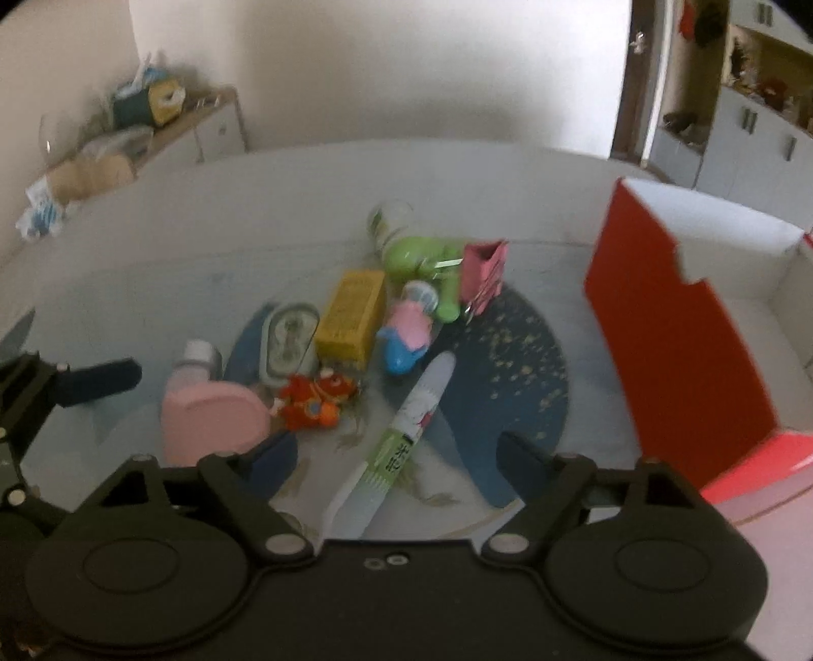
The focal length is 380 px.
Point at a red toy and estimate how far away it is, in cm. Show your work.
Position in the image: (306, 402)
Edge pixels: (276, 404), (353, 395)
Size in the image = √((353 - 276)² + (404 - 395)²) = 78 px
Actual size ≈ 4.7 cm
Depth = focal length × actual size / size in the image = 380 × 4.7 / 78 = 22.9 cm
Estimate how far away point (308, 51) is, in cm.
85.5
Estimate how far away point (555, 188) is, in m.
0.420
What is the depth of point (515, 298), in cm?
29.0
